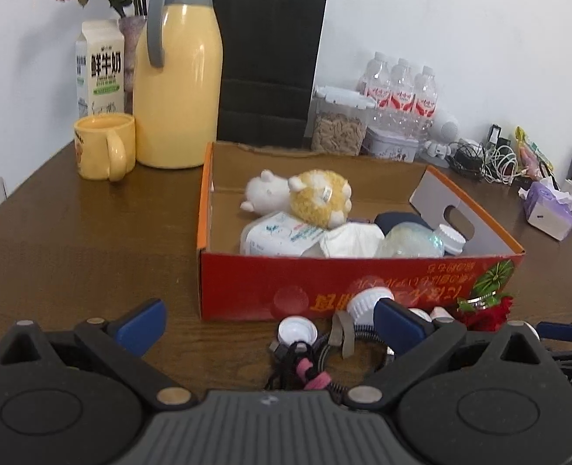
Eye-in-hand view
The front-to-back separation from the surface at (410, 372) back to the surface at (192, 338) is 16.5 centimeters.
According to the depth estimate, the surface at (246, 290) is 23.3 centimeters from the camera.
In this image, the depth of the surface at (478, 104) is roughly 72.8 centimeters.
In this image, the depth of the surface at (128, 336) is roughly 10.1 centimeters.
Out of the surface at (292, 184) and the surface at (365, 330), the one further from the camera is the surface at (292, 184).
